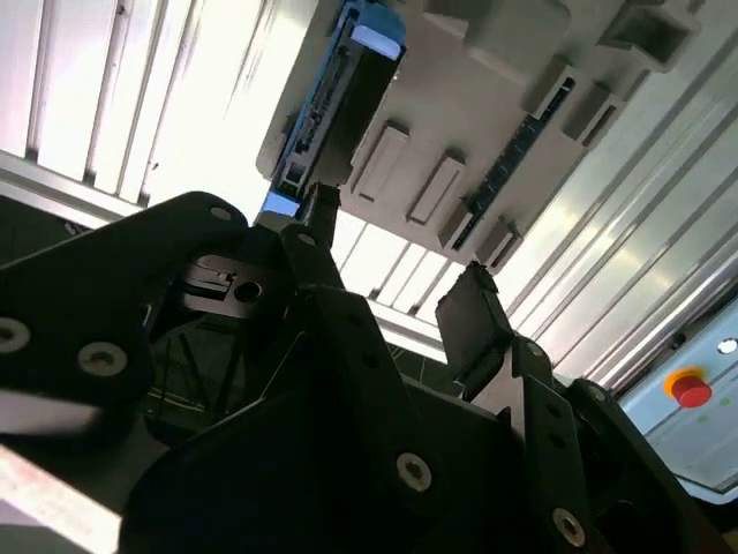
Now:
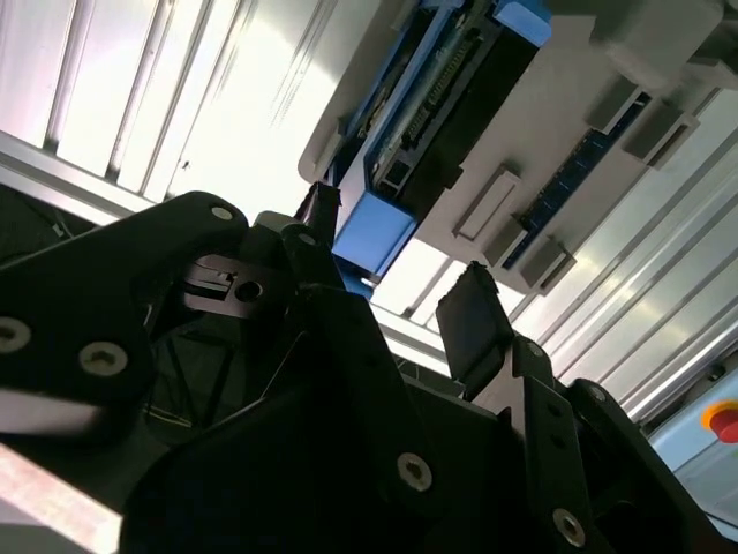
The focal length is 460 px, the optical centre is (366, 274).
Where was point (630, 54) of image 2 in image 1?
[492, 57]
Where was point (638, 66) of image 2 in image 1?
[502, 67]
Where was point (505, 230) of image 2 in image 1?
[456, 213]
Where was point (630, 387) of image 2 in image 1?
[597, 358]
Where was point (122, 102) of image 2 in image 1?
[92, 112]
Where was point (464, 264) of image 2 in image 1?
[422, 247]
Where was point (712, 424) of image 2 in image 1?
[673, 390]
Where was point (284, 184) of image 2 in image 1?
[245, 179]
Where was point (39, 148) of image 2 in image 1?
[22, 157]
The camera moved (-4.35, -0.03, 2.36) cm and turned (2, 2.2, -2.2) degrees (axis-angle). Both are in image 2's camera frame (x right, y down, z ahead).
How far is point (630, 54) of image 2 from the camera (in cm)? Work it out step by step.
Same point in image 1: (492, 57)
Lens distortion: small
With the camera's turn undone = (492, 57) rotated by (-2, -2.2, 2.2) degrees = (479, 83)
Parallax in x = 479 - 630 = -151 px
Pixels from centre = 479 - 366 = 113 px
Depth = (focal length × move right - pixels from centre × move ahead) / parallax = (460 × (-4.35) - 113 × 2.36) / (-151) = (-2001 - 266.68) / (-151) = -2267.68 / (-151) = 15.0 cm
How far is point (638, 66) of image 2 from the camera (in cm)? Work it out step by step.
Same point in image 1: (502, 67)
Lens distortion: small
With the camera's turn undone = (502, 67) rotated by (-2, -2.2, 2.2) degrees = (488, 93)
Parallax in x = 488 - 638 = -150 px
Pixels from centre = 488 - 366 = 122 px
Depth = (focal length × move right - pixels from centre × move ahead) / parallax = (460 × (-4.35) - 122 × 2.36) / (-150) = (-2001 - 287.92) / (-150) = -2288.92 / (-150) = 15.3 cm
